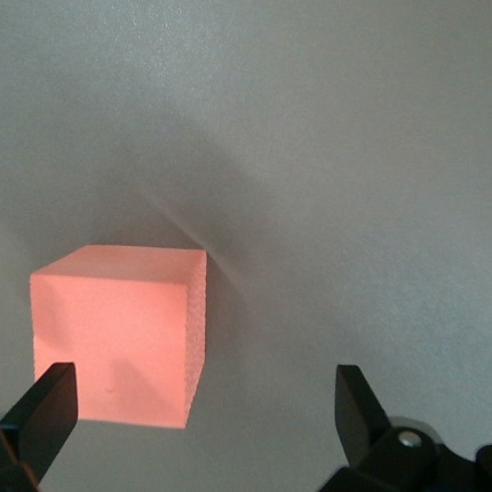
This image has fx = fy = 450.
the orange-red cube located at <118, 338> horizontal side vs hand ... left
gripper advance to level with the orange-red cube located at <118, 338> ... 0.01 m
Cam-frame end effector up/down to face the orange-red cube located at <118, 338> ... up
